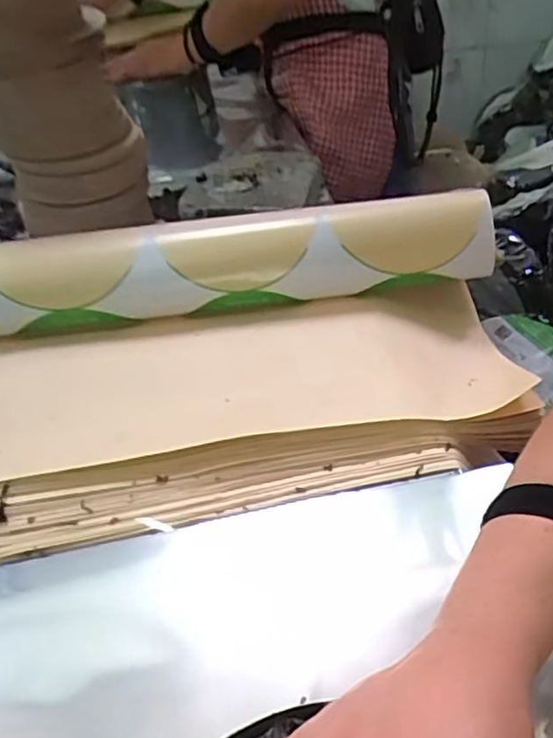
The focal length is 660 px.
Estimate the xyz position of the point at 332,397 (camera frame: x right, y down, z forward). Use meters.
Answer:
(0.048, 0.026, 0.543)

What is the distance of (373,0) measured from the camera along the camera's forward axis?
1061 millimetres

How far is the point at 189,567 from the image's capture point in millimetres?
474

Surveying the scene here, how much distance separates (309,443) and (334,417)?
0.094 ft

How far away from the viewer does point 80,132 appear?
0.81 m

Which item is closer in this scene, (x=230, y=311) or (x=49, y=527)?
(x=49, y=527)

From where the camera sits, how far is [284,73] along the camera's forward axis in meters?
1.08

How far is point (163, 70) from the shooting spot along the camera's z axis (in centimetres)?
110.1

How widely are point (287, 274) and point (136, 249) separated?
14.7 cm

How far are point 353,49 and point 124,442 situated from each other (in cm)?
72.9

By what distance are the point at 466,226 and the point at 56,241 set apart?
390 mm

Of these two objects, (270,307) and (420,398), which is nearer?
(420,398)

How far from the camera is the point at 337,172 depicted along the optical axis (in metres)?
1.07

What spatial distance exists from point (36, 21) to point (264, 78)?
467 millimetres

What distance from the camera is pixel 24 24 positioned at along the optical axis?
729mm

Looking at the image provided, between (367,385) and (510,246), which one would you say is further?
(510,246)

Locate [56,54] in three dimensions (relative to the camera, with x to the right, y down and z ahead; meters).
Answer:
(-0.205, -0.293, 0.765)

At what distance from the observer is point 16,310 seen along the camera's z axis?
2.162 ft

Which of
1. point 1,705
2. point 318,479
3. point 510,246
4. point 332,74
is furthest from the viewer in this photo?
point 332,74

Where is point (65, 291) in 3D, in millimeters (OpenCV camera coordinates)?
(-191, -64, 685)

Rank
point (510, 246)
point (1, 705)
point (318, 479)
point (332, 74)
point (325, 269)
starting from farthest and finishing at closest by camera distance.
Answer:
point (332, 74) > point (510, 246) > point (325, 269) > point (318, 479) > point (1, 705)

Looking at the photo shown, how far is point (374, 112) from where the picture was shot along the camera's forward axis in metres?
1.06

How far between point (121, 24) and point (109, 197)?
95.6cm
